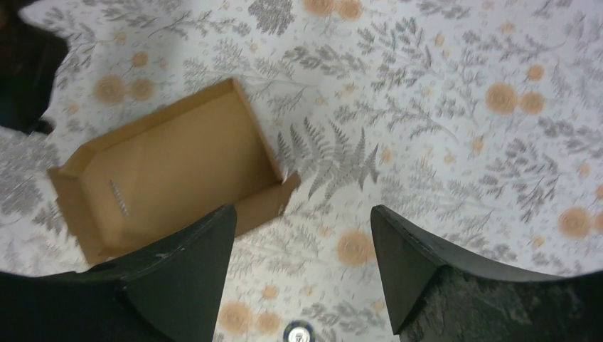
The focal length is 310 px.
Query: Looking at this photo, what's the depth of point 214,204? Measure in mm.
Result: 384 mm
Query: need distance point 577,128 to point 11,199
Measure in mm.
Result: 722 mm
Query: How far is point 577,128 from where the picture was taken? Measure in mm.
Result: 386 mm
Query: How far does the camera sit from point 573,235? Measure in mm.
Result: 384 mm
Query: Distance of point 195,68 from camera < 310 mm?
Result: no
